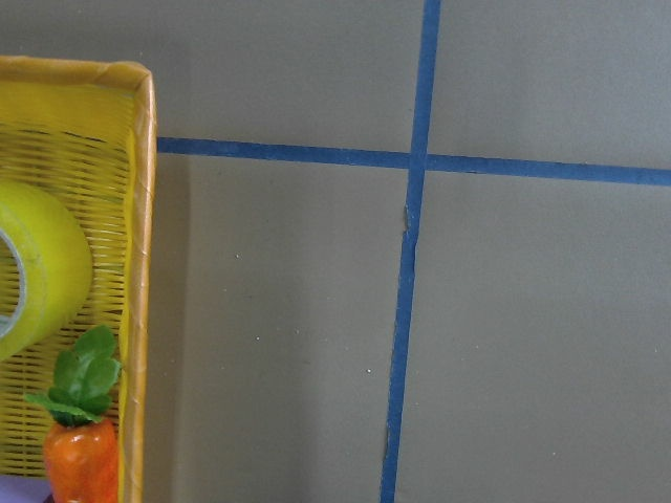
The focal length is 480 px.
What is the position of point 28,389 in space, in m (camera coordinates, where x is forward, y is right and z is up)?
(0.335, -0.214, -0.097)

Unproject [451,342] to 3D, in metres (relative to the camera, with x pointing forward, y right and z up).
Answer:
(0.321, 0.076, -0.061)

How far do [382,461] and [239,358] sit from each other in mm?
121

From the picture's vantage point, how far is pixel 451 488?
33.4 centimetres

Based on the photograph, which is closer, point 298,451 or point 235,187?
point 235,187

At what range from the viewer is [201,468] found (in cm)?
34.1

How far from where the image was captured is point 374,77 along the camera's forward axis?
0.302m

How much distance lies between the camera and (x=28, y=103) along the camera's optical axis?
0.277 meters

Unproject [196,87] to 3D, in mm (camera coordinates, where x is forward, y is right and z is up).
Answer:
(309, -89, 104)

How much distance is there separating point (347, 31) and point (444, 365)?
8.77 inches

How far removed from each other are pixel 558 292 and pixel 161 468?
0.297 metres

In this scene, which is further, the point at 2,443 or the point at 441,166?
the point at 2,443

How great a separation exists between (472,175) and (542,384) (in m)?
0.146

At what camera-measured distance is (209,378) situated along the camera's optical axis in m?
0.332

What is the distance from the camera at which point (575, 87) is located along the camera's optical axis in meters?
0.297

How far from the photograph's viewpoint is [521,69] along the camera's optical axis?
0.974ft

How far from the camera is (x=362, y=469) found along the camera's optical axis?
33.5cm

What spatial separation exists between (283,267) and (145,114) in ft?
0.410

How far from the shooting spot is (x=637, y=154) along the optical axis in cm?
29.9

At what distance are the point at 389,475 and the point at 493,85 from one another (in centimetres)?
26.7
